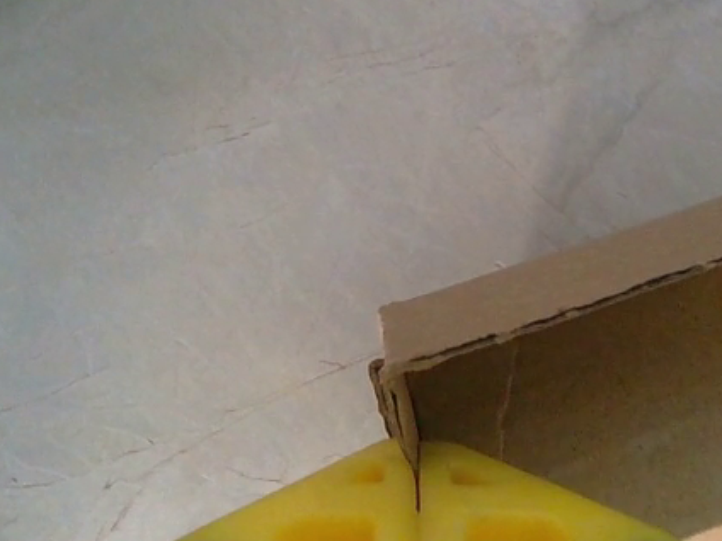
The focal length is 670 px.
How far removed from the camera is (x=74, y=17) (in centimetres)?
20.3

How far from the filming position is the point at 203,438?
0.210 meters

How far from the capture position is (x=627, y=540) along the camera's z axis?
65 millimetres

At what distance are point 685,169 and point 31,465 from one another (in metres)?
0.238

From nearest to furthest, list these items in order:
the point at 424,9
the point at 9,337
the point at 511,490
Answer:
1. the point at 511,490
2. the point at 9,337
3. the point at 424,9

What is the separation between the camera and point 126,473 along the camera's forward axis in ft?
0.678

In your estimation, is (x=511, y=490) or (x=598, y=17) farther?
(x=598, y=17)

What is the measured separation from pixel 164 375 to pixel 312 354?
0.146 feet

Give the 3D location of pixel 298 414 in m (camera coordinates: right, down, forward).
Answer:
(-0.019, 0.045, 0.215)

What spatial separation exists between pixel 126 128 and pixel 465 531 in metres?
0.174

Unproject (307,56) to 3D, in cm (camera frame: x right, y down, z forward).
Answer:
(-1.7, -6.9, 21.5)

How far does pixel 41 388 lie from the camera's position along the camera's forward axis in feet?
0.664

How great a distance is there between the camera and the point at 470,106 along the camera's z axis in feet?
0.738

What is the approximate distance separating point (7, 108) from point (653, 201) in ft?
0.706

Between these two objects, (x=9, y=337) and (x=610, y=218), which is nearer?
(x=9, y=337)

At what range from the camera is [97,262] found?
205 mm

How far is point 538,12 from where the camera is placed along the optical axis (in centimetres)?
22.9

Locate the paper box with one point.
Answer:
[699,380]
